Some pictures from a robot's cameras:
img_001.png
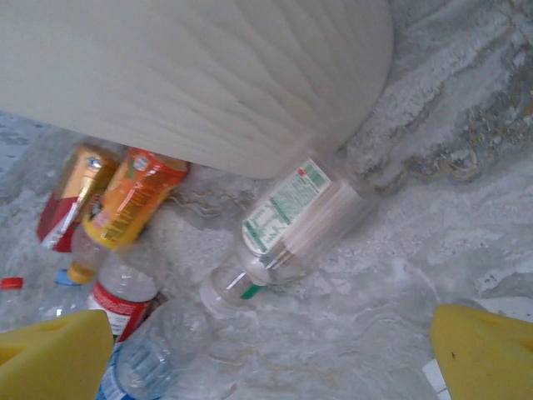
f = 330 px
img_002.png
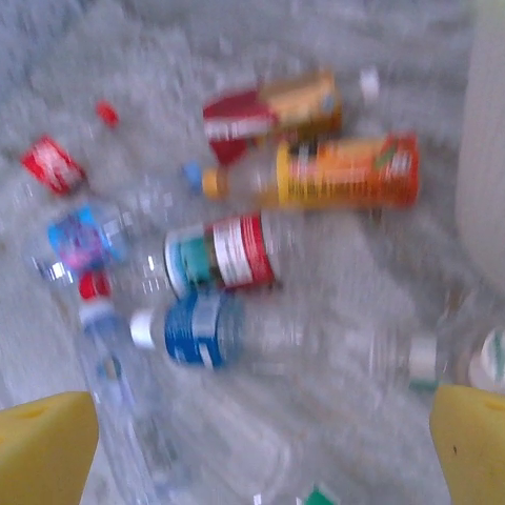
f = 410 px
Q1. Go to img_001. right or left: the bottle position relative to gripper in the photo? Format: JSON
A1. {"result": "left"}

